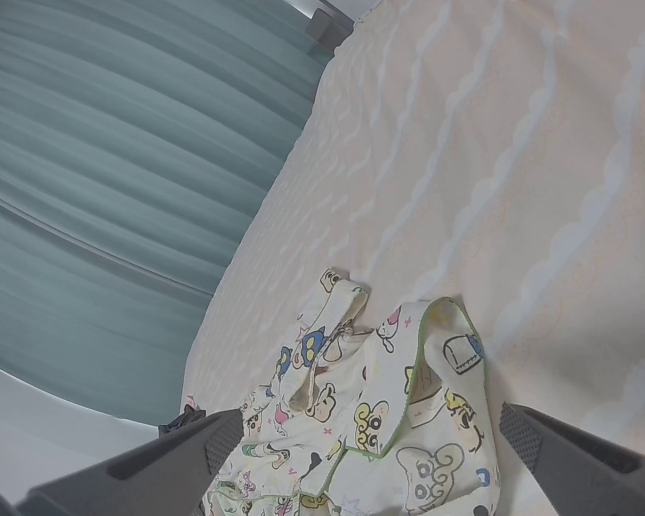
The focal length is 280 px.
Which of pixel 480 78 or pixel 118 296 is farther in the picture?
pixel 118 296

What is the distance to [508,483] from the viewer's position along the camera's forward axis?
0.304 ft

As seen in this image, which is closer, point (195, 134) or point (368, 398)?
point (368, 398)

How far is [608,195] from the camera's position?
9.6 cm

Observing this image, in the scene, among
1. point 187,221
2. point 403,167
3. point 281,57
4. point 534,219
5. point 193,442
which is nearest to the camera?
point 193,442

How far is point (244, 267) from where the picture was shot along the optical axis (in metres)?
0.975

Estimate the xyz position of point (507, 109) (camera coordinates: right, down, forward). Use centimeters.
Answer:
(14.1, -12.0, 17.2)

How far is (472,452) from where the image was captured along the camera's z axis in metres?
0.112

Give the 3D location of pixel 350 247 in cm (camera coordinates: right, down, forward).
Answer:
(3.4, -1.3, 33.5)

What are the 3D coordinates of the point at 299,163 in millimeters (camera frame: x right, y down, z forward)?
(-76, -298, 860)

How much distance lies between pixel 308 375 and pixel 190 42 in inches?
64.62

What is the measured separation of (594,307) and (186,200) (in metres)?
1.713

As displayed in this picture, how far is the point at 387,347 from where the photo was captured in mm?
198

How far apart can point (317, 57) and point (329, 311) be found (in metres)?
1.562

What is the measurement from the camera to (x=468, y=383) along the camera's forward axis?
137 mm

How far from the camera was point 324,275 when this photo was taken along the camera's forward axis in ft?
1.089

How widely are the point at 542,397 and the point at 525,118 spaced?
18.8 cm

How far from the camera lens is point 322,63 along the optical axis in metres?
1.359

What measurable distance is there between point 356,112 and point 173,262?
157.6 cm

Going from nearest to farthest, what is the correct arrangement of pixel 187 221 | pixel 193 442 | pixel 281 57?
pixel 193 442
pixel 281 57
pixel 187 221

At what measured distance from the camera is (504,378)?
0.413ft

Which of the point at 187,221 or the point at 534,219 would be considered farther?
the point at 187,221

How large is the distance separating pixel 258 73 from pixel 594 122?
1575mm
